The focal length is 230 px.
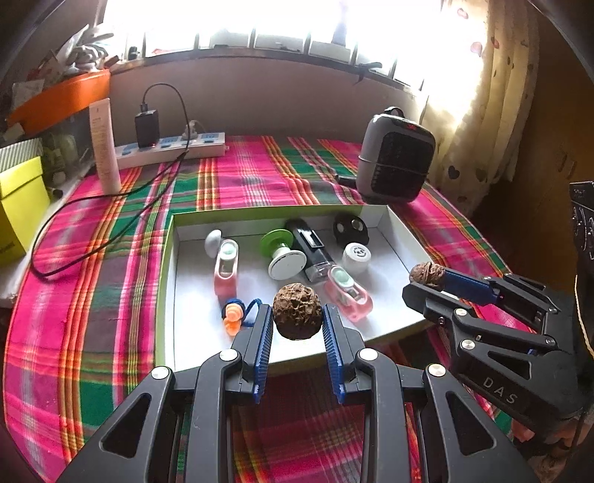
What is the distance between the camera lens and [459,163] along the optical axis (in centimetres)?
60.8

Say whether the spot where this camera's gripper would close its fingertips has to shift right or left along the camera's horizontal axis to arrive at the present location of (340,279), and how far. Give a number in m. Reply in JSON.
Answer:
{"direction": "right", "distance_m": 0.036}

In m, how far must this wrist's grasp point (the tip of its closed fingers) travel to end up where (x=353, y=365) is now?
0.060

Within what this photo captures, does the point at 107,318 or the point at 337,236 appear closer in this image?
the point at 107,318

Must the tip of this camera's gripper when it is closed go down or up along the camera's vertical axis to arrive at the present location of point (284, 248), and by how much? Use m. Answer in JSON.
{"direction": "up", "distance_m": 0.038}

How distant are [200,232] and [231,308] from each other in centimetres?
9.9

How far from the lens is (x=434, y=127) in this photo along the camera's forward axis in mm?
576

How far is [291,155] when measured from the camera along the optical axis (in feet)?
1.369

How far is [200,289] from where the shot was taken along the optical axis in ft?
0.590

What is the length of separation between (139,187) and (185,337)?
0.262 meters

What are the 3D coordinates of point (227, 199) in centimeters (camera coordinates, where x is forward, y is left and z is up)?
(27.4, 8.8, 6.7)

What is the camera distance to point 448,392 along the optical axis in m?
0.052

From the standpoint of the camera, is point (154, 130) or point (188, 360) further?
point (154, 130)

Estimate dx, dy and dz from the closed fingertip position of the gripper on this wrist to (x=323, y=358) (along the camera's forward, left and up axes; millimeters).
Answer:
(3, -17, -32)

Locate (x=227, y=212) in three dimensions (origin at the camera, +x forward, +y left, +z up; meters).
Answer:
(0.208, 0.066, 0.038)

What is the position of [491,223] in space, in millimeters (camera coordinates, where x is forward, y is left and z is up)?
(761, -895, 131)

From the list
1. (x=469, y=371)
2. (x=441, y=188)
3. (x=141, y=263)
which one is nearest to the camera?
(x=469, y=371)

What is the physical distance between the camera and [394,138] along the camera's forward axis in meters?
0.264

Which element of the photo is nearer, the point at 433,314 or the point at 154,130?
the point at 433,314

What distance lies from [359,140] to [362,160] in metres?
0.389

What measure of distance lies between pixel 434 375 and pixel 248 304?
0.147 meters

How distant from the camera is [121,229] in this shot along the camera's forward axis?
0.694 feet

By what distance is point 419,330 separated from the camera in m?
0.170

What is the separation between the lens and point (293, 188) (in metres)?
0.315

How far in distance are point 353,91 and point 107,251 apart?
0.660 meters

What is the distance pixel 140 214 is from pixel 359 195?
30.7 centimetres

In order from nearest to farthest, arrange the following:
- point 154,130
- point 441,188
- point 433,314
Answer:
point 433,314
point 154,130
point 441,188
